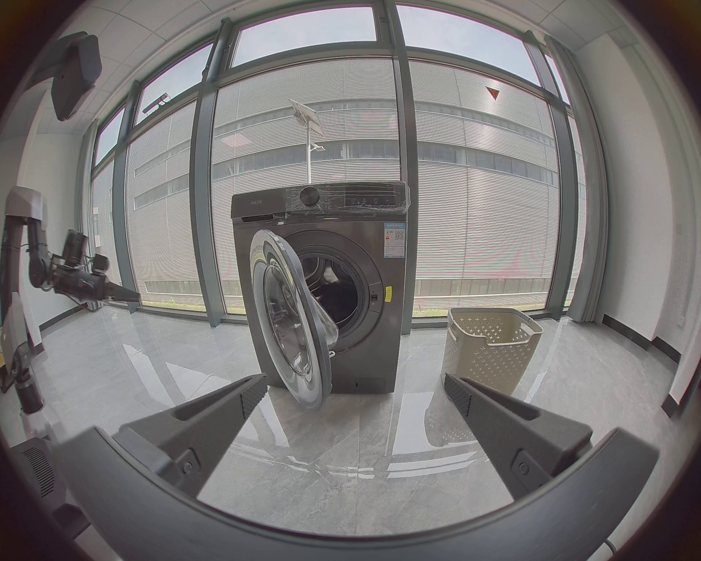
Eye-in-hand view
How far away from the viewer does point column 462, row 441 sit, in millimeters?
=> 482 millimeters
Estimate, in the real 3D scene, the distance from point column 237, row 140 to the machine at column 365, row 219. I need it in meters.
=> 1.322 meters
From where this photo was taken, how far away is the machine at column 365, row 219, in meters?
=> 0.553 meters
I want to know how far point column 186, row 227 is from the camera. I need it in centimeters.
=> 125.6 centimeters
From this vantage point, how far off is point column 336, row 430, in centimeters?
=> 58.6 centimeters
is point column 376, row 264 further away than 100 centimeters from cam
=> No
